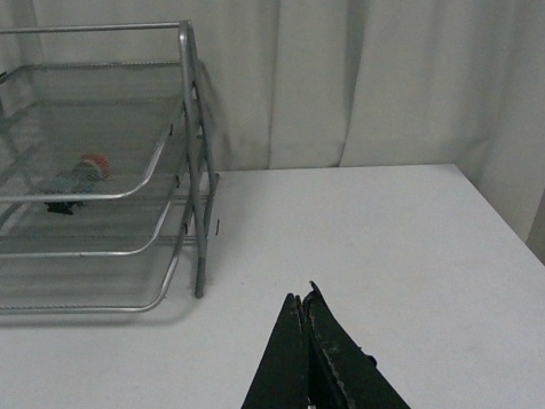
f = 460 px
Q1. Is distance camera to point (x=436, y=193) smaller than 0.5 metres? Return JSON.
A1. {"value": false}

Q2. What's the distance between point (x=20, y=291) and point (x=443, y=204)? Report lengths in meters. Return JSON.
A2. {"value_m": 0.56}

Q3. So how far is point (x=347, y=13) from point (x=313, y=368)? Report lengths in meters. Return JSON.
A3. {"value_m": 0.60}

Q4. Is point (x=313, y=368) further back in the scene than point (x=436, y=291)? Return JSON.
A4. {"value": false}

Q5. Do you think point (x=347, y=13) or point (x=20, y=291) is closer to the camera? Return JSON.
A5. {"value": "point (x=20, y=291)"}

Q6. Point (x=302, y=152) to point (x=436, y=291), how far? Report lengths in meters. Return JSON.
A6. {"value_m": 0.30}

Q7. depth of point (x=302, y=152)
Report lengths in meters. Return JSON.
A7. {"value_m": 0.72}

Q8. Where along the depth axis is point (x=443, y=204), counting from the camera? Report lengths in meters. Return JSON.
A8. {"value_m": 0.66}

